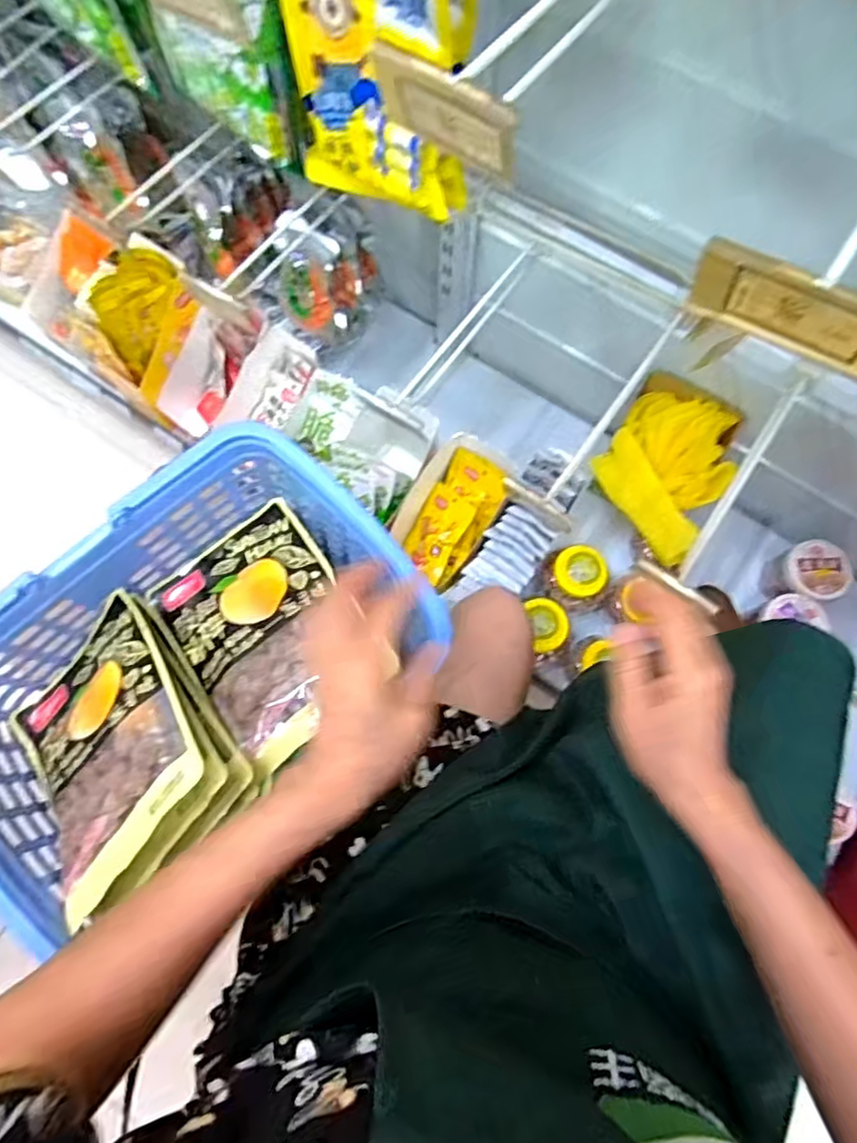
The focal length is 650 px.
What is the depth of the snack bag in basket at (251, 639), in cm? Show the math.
Opposite edges: (181, 566), (308, 742)
Real span ≈ 20.1 cm
Span in the image = √((308 - 181)² + (742 - 566)²) = 217 px
Depth = focal length · real span / span in the image = 650 · 20.1 / 217 = 60.2 cm
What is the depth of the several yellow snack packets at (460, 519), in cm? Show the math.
Opposite edges: (490, 459), (424, 574)
Real span ≈ 19.7 cm
Span in the image = √((490 - 424)² + (574 - 459)²) = 133 px
Depth = focal length · real span / span in the image = 650 · 19.7 / 133 = 96.3 cm
